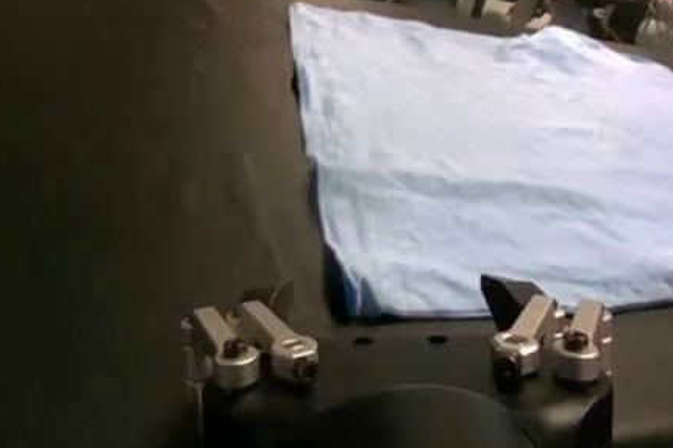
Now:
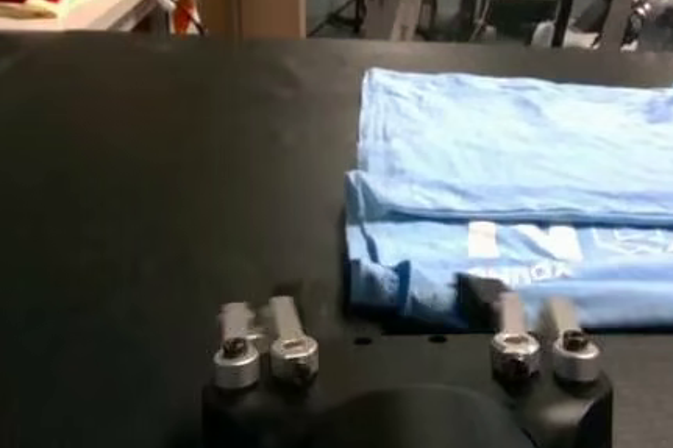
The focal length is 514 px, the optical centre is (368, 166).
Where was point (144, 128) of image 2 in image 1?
[71, 41]
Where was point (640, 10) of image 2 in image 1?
out of view
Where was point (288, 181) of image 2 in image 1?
[196, 98]
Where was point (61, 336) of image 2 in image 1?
[10, 189]
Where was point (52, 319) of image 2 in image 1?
[1, 177]
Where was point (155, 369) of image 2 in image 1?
[85, 215]
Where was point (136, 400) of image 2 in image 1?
[71, 232]
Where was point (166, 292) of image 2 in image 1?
[93, 167]
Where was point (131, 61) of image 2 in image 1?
out of view
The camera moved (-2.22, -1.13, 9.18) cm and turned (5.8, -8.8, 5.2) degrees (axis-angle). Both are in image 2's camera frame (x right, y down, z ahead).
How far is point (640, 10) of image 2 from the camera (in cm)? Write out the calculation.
Same point in image 1: out of view, so can't triangulate
Estimated depth: about 191.4 cm
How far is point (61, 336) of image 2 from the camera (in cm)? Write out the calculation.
Same point in image 1: (10, 189)
Lens distortion: small
Corrected for the turn = (10, 189) rotated by (-5.8, 8.8, -5.2) degrees = (119, 264)
Disparity in y = 264 - 336 = -72 px
Pixels from centre = 264 - 166 = 98 px
Depth = (focal length * move down - pixels from centre * move ahead) / disparity = (514 * (-1.13) - 98 * 9.18) / (-72) = (-580.82 - 899.64) / (-72) = -1480.46 / (-72) = 20.6 cm
